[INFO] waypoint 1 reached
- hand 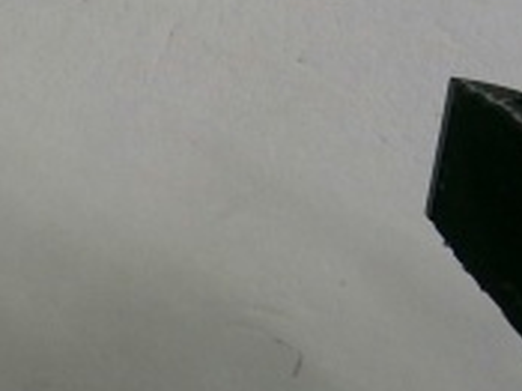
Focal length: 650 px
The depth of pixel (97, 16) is 18 centimeters.
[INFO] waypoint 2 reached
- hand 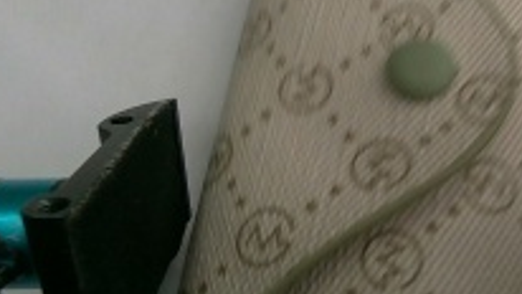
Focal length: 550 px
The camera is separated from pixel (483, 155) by 8 centimeters.
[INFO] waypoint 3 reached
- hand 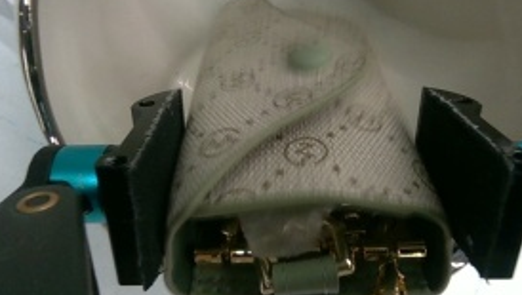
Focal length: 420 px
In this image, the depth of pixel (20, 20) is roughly 9 centimeters.
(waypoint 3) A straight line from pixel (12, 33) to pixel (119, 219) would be 13 centimeters long.
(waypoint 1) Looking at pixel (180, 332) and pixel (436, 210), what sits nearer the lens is pixel (436, 210).
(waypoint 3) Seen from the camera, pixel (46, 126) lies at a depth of 9 centimeters.
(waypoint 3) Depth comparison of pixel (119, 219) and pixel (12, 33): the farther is pixel (12, 33).
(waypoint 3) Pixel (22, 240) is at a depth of 6 centimeters.
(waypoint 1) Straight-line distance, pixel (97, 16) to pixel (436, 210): 11 centimeters.
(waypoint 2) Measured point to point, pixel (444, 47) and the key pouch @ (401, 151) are 2 centimeters apart.
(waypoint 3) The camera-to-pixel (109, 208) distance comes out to 8 centimeters.
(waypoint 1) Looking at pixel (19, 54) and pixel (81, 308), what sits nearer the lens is pixel (81, 308).
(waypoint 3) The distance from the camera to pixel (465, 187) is 8 centimeters.
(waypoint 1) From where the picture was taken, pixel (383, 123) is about 18 centimeters away.
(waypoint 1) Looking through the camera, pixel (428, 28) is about 20 centimeters away.
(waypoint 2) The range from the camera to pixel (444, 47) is 8 centimeters.
